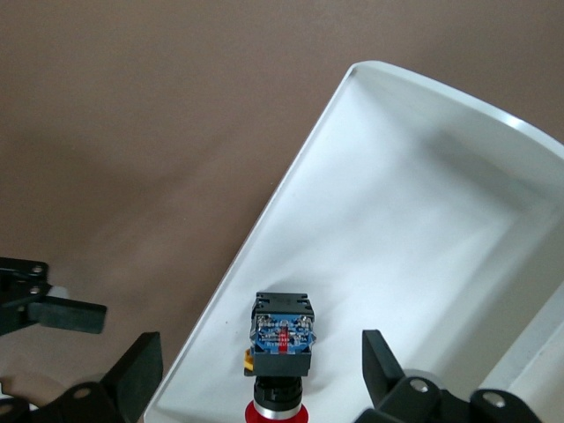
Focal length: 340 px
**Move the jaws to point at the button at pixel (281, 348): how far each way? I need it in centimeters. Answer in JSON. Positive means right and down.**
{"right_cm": 1.0, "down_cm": 1.7}

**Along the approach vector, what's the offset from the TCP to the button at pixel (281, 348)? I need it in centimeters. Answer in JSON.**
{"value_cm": 2.0}

